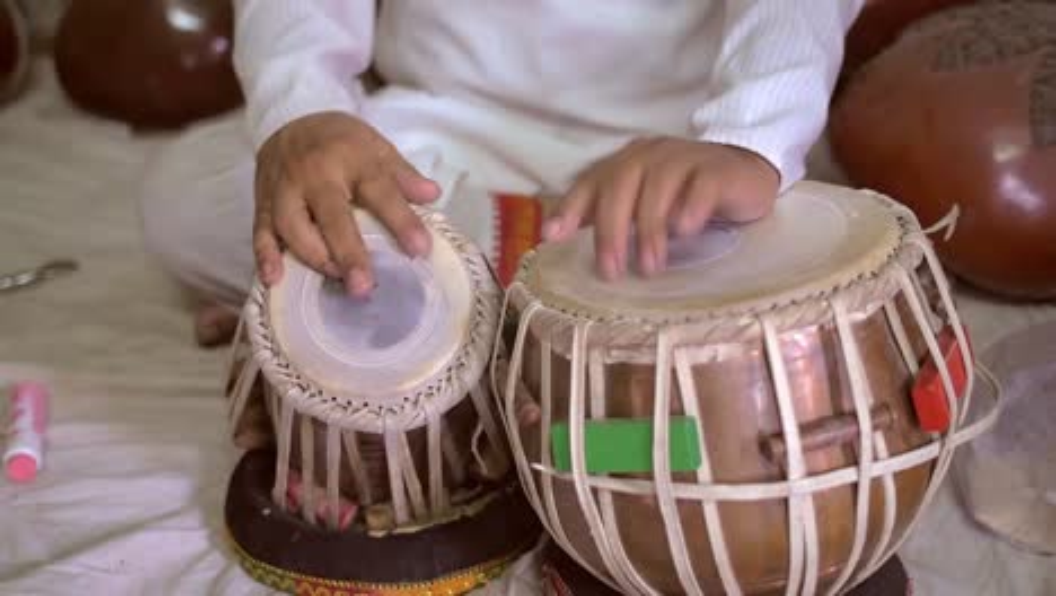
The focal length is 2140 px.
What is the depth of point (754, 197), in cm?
133.5
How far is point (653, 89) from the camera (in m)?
1.71
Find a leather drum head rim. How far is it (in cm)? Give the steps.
Pixel: (736, 260)
Edge pixels: (529, 292), (912, 224)
Size in the image = √((912 - 529)² + (292 - 224)²) = 389 px
Physical size ≈ 23.5 cm
Distance from the camera = focal length · physical size / size in the image = 2140 · 23.5 / 389 = 129.3 cm
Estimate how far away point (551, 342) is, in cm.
129.2
